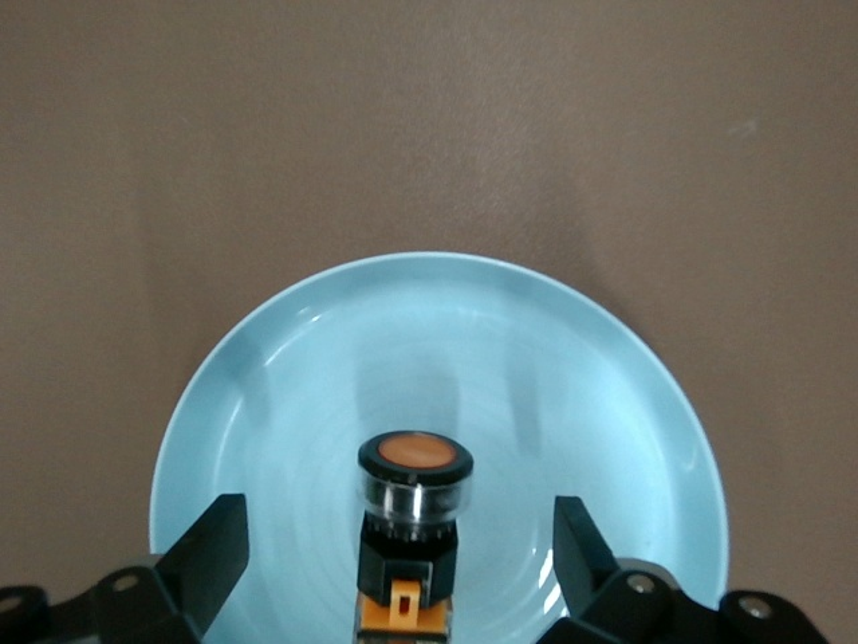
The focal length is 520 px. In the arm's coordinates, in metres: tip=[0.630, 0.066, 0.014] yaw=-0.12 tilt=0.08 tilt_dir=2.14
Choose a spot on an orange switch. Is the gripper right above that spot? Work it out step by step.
Orange switch: at (413, 498)
Where the gripper would land: (400, 524)
Error right in the picture ≈ 0.005 m
Error up in the picture ≈ 0.016 m
Picture right, in the arm's axes = (cos(yaw), sin(yaw)) = (cos(-0.12), sin(-0.12)) = (0.993, -0.120)
Picture up, in the arm's axes = (-sin(yaw), cos(yaw)) = (0.120, 0.993)
Move = error right * picture right + error up * picture up = 0.005 * (0.993, -0.120) + 0.016 * (0.120, 0.993) = (0.007, 0.015) m
Goal = tip + move = (0.630, 0.066) + (0.007, 0.015) = (0.637, 0.081) m
Distance to move = sqrt(0.007^2 + 0.015^2) = 0.017 m
Lined up (within 0.02 m)? 0.017 < 0.02, so yes
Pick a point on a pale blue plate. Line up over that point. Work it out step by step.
Pale blue plate: at (337, 349)
Where the gripper would land: (400, 524)
Error right in the picture ≈ -0.023 m
Error up in the picture ≈ 0.055 m
Picture right, in the arm's axes = (cos(yaw), sin(yaw)) = (cos(-0.12), sin(-0.12)) = (0.993, -0.120)
Picture up, in the arm's axes = (-sin(yaw), cos(yaw)) = (0.120, 0.993)
Move = error right * picture right + error up * picture up = -0.023 * (0.993, -0.120) + 0.055 * (0.120, 0.993) = (-0.016, 0.057) m
Goal = tip + move = (0.630, 0.066) + (-0.016, 0.057) = (0.614, 0.123) m
Distance to move = sqrt((-0.016)^2 + 0.057^2) = 0.059 m
Already lined up (within 0.02 m)? 0.059 >= 0.02, so no
